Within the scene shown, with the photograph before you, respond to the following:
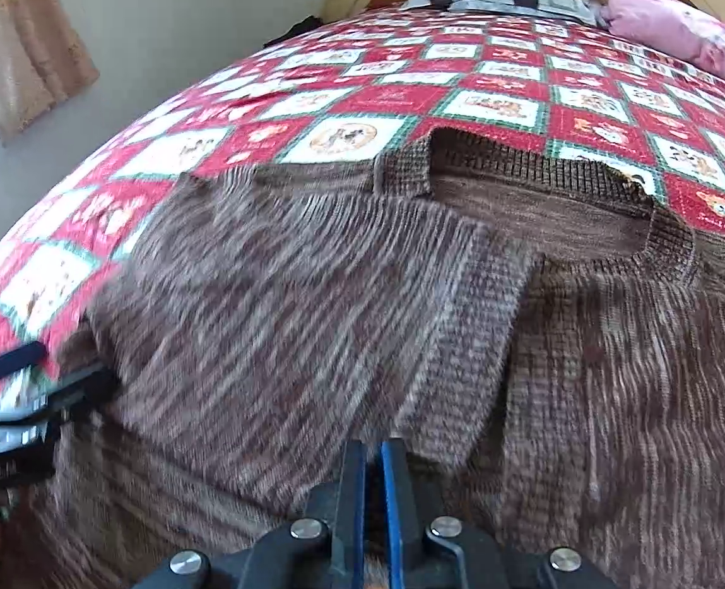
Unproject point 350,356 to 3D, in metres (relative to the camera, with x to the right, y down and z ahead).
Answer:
(-0.004, 0.023, 0.142)

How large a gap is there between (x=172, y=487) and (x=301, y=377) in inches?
2.59

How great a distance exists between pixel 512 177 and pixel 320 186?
0.370ft

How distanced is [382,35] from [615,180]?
0.697 m

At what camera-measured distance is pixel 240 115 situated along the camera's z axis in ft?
1.279

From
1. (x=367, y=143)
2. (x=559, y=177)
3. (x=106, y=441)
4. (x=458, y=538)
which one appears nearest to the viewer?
(x=458, y=538)

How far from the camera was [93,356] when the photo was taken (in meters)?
0.160

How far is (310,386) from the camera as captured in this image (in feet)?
0.450

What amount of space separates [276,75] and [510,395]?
0.606 meters

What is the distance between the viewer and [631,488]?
3.47 inches

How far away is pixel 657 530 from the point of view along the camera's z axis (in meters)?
0.076

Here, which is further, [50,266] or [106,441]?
[50,266]

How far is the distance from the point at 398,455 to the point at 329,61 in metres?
0.631

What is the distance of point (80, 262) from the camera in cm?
26.3

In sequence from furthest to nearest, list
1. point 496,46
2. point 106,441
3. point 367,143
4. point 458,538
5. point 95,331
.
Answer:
point 496,46 > point 367,143 > point 95,331 > point 106,441 > point 458,538

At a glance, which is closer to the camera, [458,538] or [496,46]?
[458,538]

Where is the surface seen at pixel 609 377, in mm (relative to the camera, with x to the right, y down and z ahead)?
(89, 27, 116)

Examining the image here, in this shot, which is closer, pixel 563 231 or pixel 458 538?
pixel 458 538

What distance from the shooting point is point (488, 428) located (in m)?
0.115

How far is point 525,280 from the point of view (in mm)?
137

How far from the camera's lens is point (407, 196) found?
7.96 inches

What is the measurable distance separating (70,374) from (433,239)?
0.596ft

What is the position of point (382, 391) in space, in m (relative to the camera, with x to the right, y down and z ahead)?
(0.007, 0.033, 0.131)
